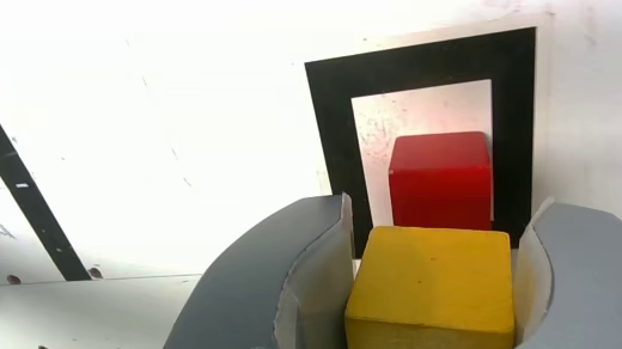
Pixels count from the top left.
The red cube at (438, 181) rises 41 mm from the table.
